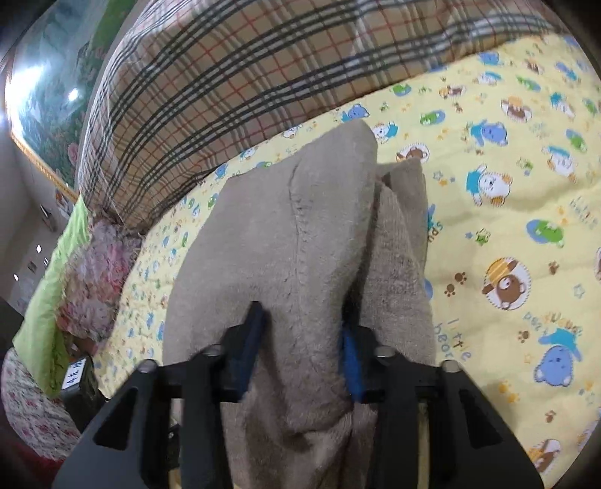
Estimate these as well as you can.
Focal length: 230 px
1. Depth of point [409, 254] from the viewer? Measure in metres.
approx. 0.115 m
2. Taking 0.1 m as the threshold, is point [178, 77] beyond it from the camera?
yes
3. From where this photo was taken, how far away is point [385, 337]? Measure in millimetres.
approx. 100 mm
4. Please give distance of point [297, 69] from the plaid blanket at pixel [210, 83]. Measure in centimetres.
approx. 12.5 cm
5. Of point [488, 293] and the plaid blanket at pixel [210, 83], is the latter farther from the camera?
yes
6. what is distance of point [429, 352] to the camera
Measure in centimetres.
approx. 9.2 cm
